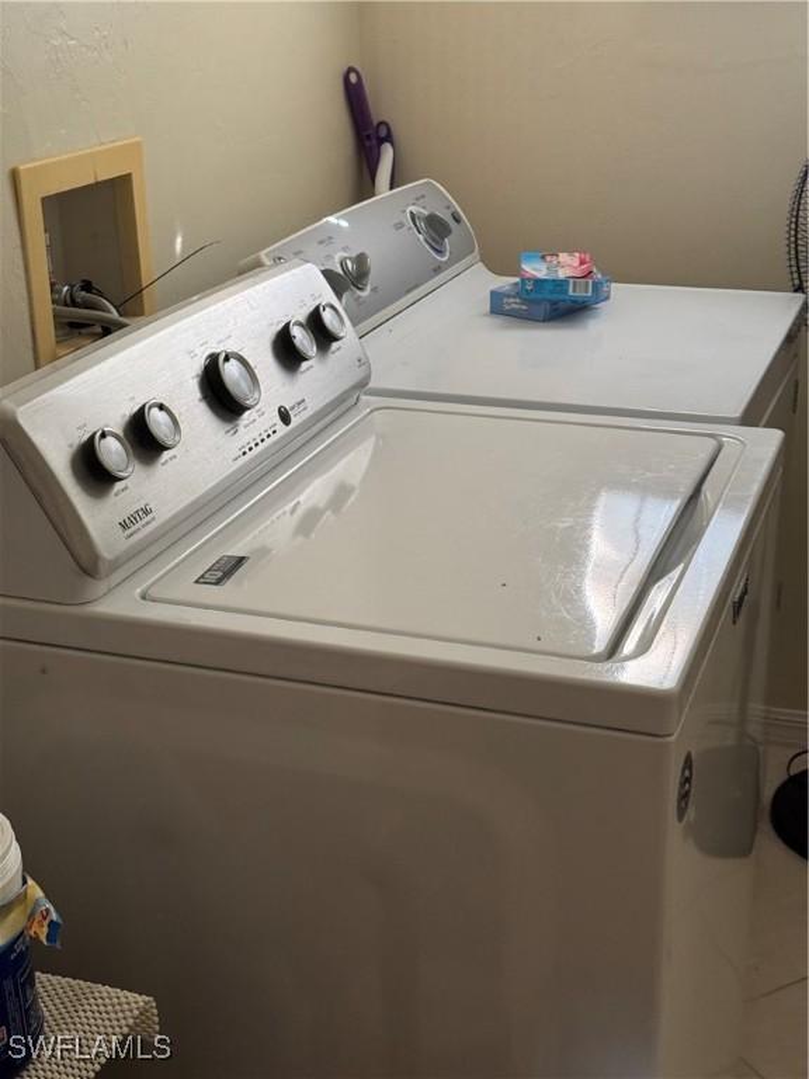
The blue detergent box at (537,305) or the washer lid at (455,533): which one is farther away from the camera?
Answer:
Looks like the blue detergent box.
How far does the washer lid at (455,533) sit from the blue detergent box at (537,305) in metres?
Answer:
Around 0.7 m.
